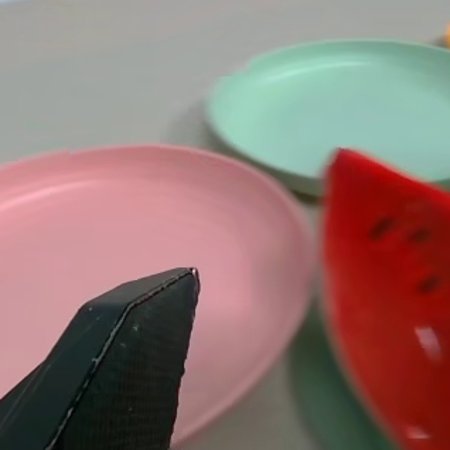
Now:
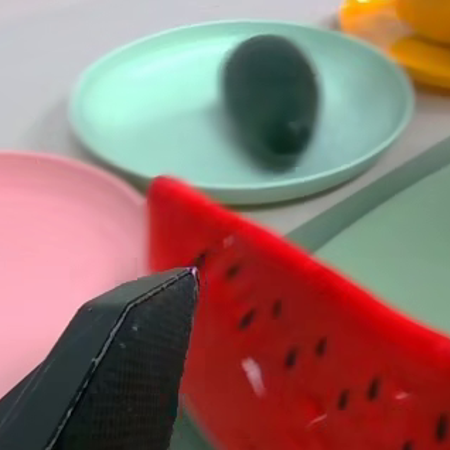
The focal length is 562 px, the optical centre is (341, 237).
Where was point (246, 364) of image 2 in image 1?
[425, 323]
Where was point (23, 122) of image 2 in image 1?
[163, 122]
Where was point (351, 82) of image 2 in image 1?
out of view
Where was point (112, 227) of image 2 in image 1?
[257, 213]
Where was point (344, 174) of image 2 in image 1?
out of view
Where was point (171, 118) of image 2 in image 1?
[299, 122]
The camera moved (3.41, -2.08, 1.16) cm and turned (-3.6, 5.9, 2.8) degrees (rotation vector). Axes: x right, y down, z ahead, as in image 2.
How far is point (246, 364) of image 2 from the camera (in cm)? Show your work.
In image 1: (425, 323)
Lens distortion: small
Corrected for the turn = (425, 323) rotated by (3.6, -5.9, -2.8) degrees = (369, 284)
Parallax in x = 369 - 246 = 123 px
Pixels from centre = 369 - 341 = 28 px
Depth = (focal length * move right - pixels from centre * move ahead) / parallax = (562 * 3.41 - 28 * 1.16) / 123 = (1916.42 - 32.48) / 123 = 1883.94 / 123 = 15.3 cm
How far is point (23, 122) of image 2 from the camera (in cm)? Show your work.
In image 1: (163, 122)
Lens distortion: too large to triangulate
Estimated depth: about 32.7 cm
